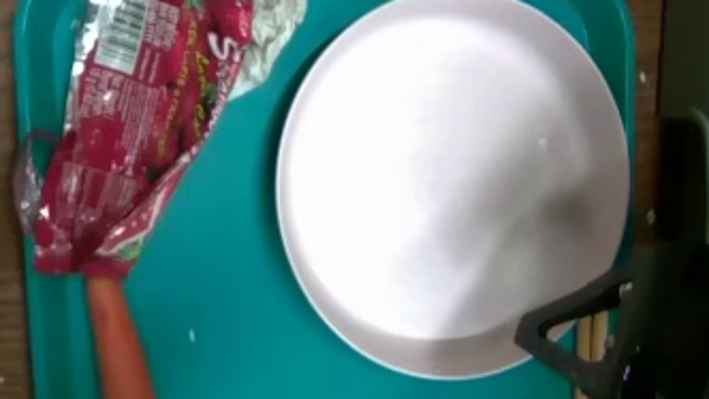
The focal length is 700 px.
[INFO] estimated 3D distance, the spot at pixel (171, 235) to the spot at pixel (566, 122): 8 in.
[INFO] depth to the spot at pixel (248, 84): 12 in.
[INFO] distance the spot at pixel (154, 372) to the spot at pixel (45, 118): 5 in.
